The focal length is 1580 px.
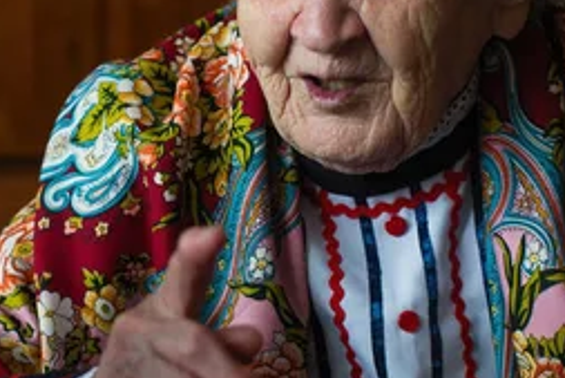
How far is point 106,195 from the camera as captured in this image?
140 centimetres

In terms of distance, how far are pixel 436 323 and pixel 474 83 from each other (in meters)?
0.22

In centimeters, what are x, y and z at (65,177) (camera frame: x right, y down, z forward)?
(-20, -1, 142)

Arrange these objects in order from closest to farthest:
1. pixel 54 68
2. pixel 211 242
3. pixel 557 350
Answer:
pixel 211 242 < pixel 557 350 < pixel 54 68

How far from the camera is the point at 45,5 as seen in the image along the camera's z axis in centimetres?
234

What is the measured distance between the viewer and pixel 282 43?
4.50 ft

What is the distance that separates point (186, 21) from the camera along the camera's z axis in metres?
2.43

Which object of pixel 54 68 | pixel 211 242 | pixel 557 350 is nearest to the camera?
pixel 211 242

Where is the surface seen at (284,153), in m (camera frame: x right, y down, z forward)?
(0.00, -0.03, 1.46)

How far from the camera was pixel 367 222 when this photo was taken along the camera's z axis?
4.77 feet

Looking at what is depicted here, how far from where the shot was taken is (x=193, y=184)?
4.74 ft

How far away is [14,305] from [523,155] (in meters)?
0.47

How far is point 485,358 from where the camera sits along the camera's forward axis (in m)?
1.45

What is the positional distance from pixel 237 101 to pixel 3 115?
3.17ft

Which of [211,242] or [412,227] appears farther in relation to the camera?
[412,227]

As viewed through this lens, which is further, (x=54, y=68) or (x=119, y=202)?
(x=54, y=68)

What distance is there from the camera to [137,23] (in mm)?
2398

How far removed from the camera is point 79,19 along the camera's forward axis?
7.74 ft

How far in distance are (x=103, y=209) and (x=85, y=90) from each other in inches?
5.4

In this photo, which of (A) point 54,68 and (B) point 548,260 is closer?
(B) point 548,260

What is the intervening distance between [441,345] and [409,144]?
186mm

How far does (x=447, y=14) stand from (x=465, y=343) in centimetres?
30

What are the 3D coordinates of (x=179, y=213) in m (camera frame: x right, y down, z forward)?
(-0.09, 0.02, 1.41)
